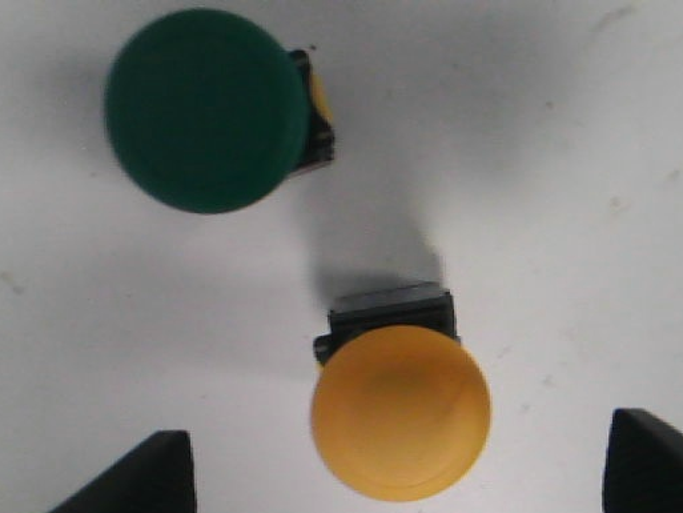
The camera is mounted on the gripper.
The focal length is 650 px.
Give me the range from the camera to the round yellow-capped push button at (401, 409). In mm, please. 143 mm
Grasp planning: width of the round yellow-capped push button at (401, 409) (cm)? 4.0 cm
